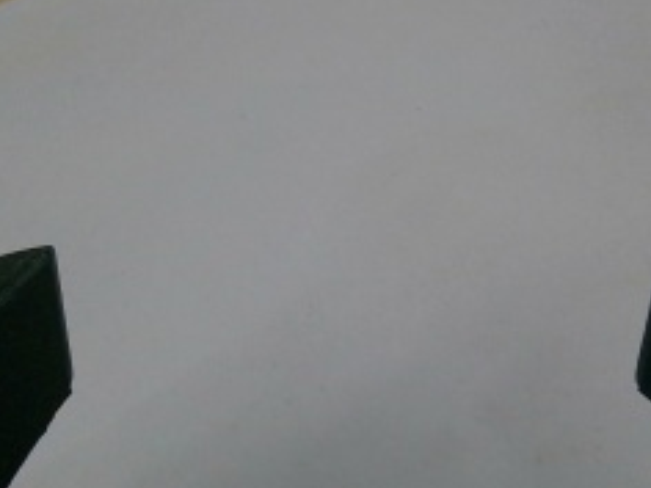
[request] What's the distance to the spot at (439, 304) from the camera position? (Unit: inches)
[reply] about 7.4in
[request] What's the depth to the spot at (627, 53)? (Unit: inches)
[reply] about 9.9in
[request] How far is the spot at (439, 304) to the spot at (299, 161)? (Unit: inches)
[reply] about 3.4in
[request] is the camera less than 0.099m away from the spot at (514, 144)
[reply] no
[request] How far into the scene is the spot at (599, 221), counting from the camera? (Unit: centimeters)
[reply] about 19.9cm
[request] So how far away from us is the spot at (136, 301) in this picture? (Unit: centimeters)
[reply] about 20.6cm
